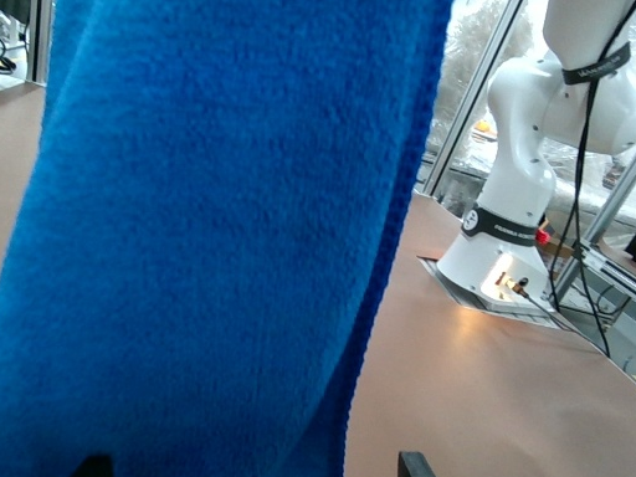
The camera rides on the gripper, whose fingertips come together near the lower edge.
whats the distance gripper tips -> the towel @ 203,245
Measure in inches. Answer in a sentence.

The towel @ 203,245 sits 3.2 inches from the gripper's fingertips.

